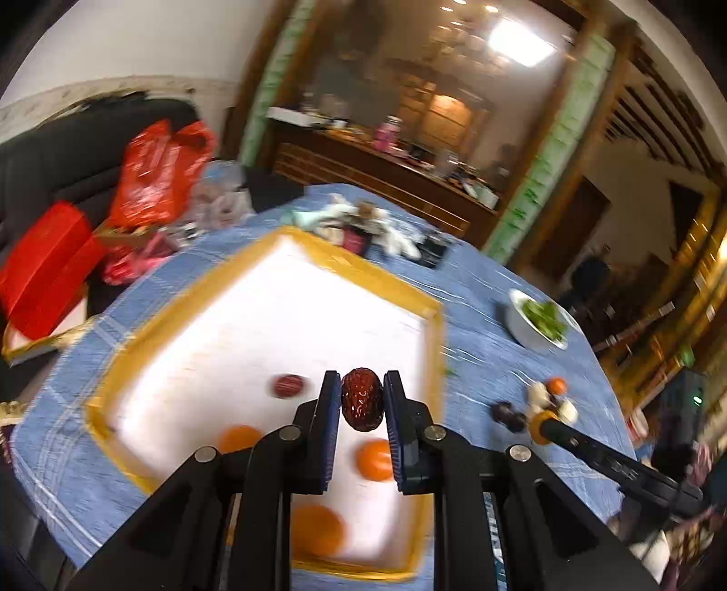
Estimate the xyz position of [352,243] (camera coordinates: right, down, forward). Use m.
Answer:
(-0.015, -0.094, 0.415)

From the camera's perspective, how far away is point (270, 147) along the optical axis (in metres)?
1.200

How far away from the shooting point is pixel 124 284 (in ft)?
1.719

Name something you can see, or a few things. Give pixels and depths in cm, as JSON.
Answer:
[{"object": "yellow-rimmed white tray", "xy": [386, 291], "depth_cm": 35.8}, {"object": "wrinkled red date", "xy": [361, 405], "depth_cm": 11.6}]

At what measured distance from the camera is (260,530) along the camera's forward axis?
42mm

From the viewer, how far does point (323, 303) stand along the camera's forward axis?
0.320 meters

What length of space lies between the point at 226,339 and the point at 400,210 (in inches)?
24.02

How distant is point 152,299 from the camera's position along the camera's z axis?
203 millimetres

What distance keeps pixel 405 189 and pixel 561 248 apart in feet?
13.826

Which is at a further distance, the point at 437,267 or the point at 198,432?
the point at 437,267

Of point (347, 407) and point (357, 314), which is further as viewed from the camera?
point (357, 314)

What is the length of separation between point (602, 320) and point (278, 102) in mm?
3662

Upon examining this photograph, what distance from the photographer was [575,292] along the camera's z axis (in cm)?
261.0

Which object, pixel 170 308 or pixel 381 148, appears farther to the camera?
pixel 381 148

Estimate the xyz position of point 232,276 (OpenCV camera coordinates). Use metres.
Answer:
(-0.131, -0.030, 0.260)

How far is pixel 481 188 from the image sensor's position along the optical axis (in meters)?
1.123

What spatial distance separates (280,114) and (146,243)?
0.910 meters

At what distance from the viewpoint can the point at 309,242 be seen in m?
0.343
